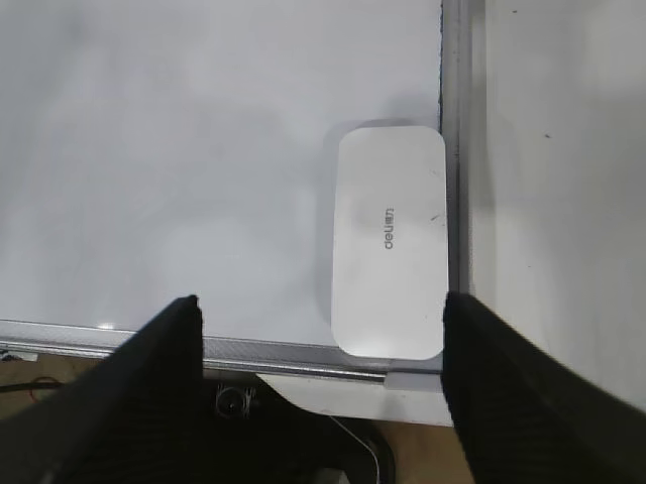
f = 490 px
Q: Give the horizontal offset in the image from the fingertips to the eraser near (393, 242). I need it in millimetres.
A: Looks like 41 millimeters to the right.
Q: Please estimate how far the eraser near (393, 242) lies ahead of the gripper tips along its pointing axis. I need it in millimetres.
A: 133 millimeters.
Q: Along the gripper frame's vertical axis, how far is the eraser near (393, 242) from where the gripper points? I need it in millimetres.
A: Move 44 millimeters down.
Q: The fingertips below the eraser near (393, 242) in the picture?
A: Yes.
